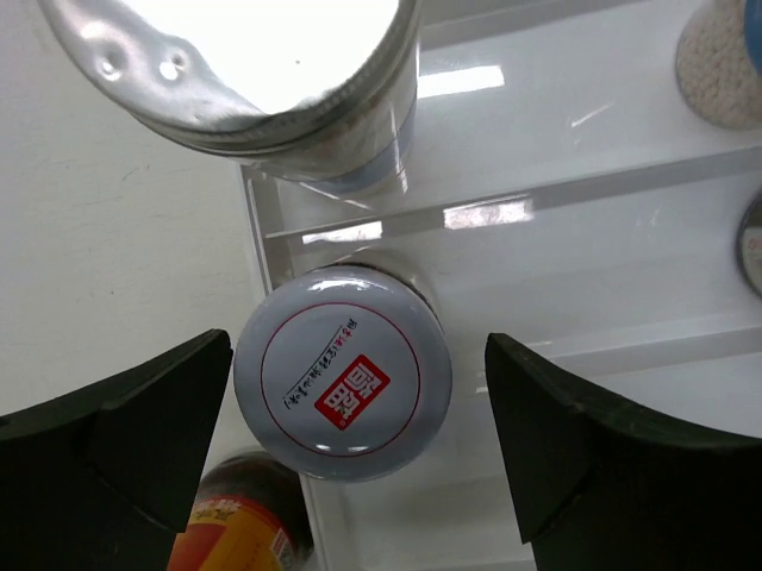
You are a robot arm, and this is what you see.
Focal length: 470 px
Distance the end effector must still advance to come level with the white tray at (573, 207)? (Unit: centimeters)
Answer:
8.1 centimeters more.
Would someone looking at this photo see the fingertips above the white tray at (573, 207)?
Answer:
No.
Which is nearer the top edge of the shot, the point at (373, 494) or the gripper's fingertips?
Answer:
The gripper's fingertips are nearer the top of the shot than the point at (373, 494).
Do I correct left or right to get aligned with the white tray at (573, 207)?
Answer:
Right for the white tray at (573, 207).
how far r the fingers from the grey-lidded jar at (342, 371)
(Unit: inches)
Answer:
Close to 1.0 inches.
